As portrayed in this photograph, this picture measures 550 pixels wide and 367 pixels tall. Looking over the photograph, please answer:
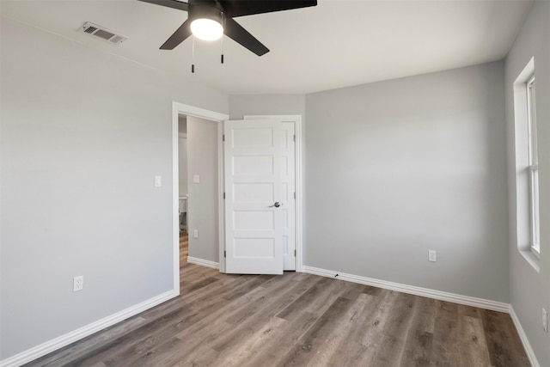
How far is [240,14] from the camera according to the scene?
1462mm

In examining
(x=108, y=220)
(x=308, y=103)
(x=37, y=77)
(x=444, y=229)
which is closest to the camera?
(x=37, y=77)

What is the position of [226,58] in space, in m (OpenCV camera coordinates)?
(-0.46, -1.17, 2.58)

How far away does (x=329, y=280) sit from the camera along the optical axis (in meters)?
3.46

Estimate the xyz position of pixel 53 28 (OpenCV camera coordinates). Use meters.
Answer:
(-1.65, -1.15, 2.05)

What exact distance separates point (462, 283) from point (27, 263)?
3.80 meters

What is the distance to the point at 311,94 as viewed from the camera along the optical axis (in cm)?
364

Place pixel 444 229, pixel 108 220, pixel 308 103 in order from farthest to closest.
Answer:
pixel 308 103 > pixel 444 229 > pixel 108 220

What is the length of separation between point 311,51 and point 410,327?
8.36 ft

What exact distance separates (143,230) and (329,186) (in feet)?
7.27

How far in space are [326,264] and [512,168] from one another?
2.20 m

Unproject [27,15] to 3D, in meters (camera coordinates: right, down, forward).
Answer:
(-1.70, -1.15, 1.89)

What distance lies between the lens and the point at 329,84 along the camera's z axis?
3.33 meters

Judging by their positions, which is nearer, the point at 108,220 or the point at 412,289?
the point at 108,220

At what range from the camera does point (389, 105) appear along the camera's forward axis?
316 cm

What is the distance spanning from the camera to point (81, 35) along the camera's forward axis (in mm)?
2143

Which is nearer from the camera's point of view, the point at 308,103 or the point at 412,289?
the point at 412,289

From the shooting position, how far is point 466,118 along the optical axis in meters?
2.75

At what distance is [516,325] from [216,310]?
2639 millimetres

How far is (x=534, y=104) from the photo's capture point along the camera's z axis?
76.1 inches

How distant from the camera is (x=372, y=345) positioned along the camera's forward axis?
212 cm

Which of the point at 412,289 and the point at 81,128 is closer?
the point at 81,128

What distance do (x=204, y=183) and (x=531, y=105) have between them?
12.0 ft
